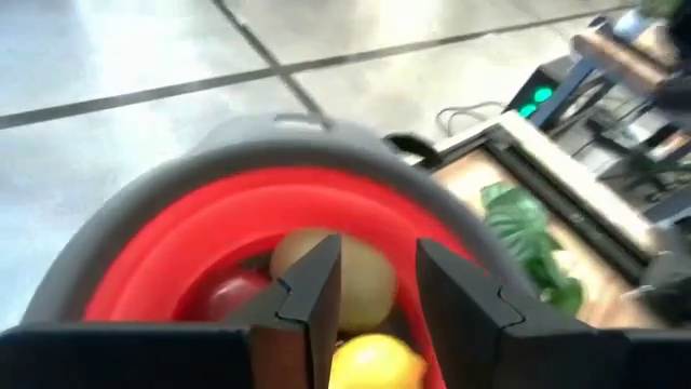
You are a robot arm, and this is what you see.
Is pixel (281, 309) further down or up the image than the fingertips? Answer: Down
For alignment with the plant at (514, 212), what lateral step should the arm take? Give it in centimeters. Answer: 14cm to the right
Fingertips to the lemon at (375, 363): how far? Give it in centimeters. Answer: 8cm
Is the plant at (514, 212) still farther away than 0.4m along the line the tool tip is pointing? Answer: No
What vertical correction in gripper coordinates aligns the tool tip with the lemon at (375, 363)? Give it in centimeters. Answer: 7cm down
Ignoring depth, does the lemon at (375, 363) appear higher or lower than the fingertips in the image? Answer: Lower
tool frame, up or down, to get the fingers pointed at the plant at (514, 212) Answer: Down
